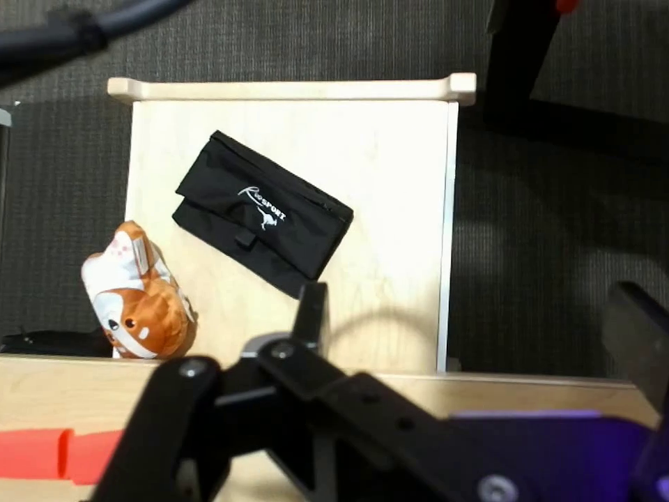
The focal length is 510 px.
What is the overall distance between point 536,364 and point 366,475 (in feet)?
3.691

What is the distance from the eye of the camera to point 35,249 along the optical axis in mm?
1409

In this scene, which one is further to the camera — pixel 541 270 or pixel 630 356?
pixel 541 270

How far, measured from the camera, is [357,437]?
0.084m

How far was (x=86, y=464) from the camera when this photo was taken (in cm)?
45.9

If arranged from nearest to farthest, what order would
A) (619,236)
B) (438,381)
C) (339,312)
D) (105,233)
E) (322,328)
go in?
(322,328), (438,381), (339,312), (619,236), (105,233)

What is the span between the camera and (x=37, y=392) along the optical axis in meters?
0.488

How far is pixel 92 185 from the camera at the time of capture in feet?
4.560

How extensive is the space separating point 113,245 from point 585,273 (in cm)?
96.3

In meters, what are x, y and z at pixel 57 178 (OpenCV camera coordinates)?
(-0.728, -0.191, 1.417)

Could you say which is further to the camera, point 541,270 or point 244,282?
point 541,270

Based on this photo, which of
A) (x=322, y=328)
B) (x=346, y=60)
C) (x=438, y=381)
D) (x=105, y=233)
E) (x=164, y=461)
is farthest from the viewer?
(x=105, y=233)

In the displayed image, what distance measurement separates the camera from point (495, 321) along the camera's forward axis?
113.1cm

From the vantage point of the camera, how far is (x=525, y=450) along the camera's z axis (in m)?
0.084

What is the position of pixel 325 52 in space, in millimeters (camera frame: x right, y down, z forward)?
(-21, -486, 1260)

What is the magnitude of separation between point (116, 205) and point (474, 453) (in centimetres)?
142.6

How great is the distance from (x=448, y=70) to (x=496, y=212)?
0.351m

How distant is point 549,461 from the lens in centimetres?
8.2

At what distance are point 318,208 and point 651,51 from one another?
3.357 ft

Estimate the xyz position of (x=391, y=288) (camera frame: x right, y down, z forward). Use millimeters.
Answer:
(56, 36, 495)

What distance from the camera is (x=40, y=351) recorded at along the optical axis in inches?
44.35

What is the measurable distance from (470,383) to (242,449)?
317 millimetres

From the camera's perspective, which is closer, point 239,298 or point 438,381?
point 438,381
